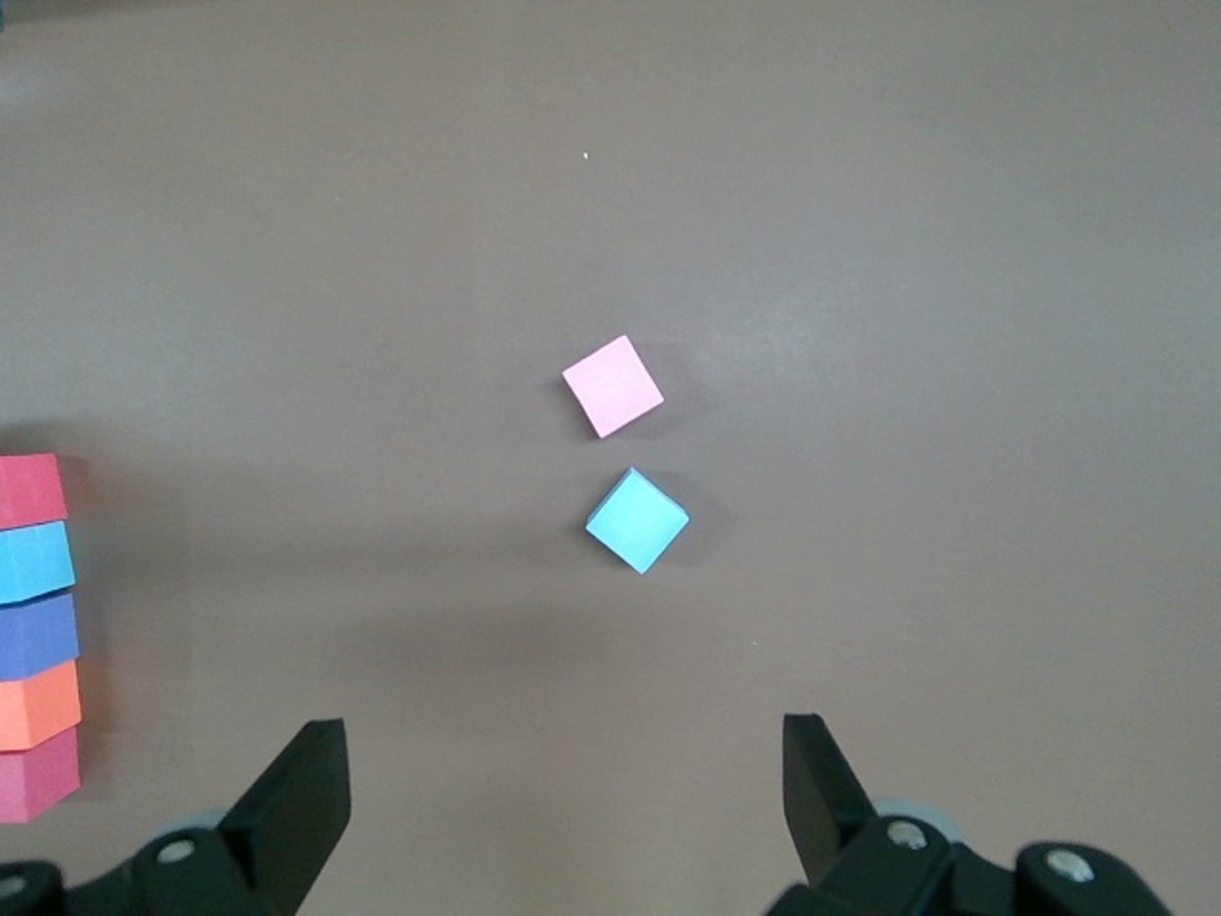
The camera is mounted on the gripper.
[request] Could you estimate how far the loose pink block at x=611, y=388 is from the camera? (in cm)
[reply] 58.8 cm
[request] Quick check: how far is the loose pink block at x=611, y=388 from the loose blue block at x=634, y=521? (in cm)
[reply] 10.8 cm
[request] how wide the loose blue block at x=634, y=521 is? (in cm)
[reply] 6.3 cm
